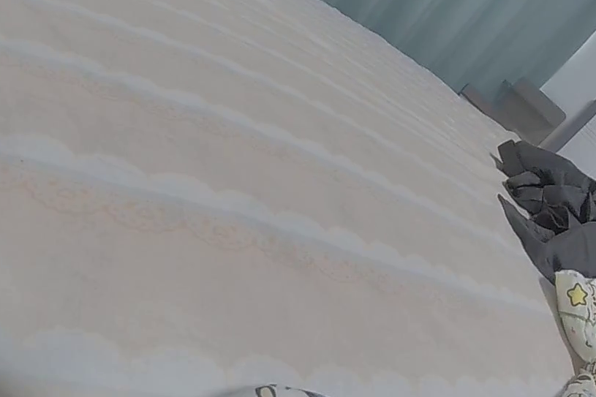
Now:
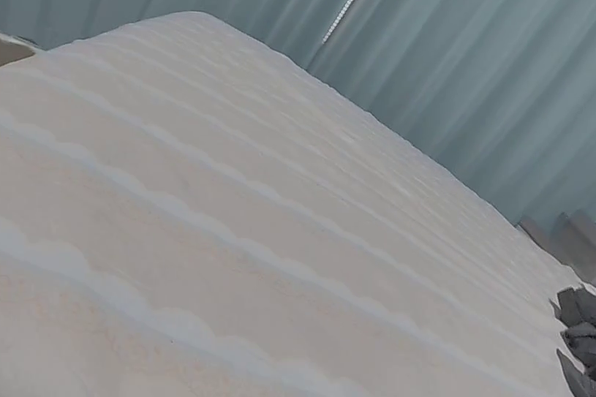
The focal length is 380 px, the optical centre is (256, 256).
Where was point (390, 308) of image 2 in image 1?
[298, 135]
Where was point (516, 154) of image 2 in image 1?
[453, 21]
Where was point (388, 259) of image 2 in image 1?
[299, 96]
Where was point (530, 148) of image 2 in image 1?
[467, 14]
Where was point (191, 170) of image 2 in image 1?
[64, 20]
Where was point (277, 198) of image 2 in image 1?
[165, 40]
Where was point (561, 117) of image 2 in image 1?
out of view
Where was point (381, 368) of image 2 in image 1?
[283, 185]
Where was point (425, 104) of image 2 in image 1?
out of view
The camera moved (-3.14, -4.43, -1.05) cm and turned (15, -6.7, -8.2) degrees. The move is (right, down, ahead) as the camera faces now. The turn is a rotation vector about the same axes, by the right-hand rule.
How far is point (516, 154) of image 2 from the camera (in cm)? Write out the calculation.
In image 1: (453, 21)
Lens distortion: too large to triangulate
Depth ≈ 131.4 cm
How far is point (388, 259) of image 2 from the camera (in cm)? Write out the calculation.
In image 1: (299, 96)
Lens distortion: too large to triangulate
Depth ≈ 31.2 cm
